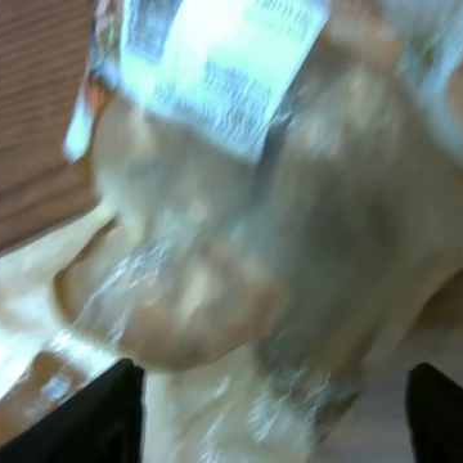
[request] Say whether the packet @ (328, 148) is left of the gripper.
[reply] No.
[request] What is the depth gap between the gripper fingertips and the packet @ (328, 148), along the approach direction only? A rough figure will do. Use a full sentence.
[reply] The approach depth from the fingertips to the packet @ (328, 148) is about 6 centimetres.
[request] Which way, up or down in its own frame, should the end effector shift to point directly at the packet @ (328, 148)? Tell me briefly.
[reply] You'd move up.
